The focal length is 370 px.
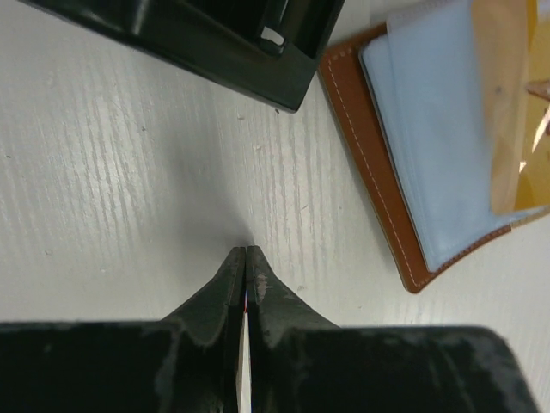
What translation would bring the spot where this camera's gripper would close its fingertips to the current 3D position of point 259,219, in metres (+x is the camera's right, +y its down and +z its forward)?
(0.006, -0.014, -0.003)

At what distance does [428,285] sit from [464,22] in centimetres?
10.7

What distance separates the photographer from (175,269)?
14.6cm

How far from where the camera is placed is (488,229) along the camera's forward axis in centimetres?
16.0

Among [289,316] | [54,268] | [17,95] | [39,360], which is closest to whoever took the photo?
[39,360]

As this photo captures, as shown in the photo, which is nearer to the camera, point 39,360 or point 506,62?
point 39,360

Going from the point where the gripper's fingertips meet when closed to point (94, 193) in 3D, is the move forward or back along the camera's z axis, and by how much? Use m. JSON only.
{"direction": "back", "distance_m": 0.019}

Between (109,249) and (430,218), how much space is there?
0.414 feet

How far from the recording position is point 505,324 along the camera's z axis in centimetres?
19.0

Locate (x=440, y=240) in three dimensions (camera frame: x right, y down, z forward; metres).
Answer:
(0.067, 0.014, 0.155)

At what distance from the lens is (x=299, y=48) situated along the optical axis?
3.80 inches

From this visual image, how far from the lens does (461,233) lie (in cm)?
15.8

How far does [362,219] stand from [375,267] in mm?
24

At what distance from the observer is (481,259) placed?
0.173 metres

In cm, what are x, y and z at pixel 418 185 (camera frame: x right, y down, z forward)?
(5.6, -0.8, 14.8)

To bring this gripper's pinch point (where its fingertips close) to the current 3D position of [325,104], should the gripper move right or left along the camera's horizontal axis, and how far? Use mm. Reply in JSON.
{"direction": "right", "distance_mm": 30}

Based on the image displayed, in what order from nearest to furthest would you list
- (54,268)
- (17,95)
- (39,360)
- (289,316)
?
(39,360)
(289,316)
(17,95)
(54,268)

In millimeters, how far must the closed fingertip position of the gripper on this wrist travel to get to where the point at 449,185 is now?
85

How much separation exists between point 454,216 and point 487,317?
66 millimetres

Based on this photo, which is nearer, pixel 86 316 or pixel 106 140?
pixel 106 140

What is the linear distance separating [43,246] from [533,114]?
0.192m

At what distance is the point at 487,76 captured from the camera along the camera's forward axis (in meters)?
0.143

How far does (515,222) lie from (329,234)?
7.8cm

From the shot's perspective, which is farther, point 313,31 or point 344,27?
point 344,27

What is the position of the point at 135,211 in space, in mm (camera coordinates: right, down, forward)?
(-52, 2, 134)

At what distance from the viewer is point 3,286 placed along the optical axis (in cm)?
13.4

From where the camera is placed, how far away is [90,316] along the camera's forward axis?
14.5 cm
